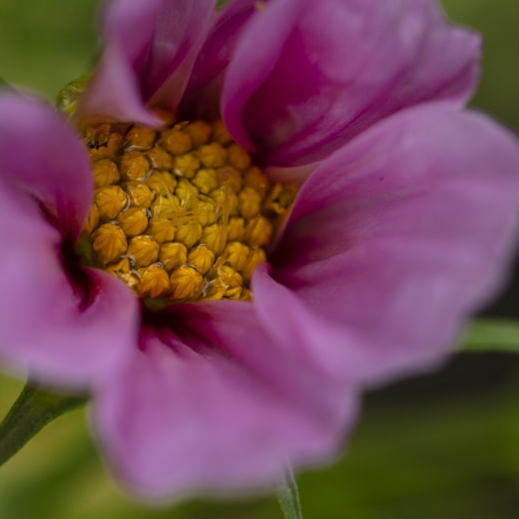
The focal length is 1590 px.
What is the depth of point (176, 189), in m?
0.115
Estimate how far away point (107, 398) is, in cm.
9.1
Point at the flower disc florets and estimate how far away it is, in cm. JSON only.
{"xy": [179, 209], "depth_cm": 11.5}
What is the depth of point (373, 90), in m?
0.108
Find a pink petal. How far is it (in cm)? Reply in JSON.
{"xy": [22, 241], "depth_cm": 9.4}
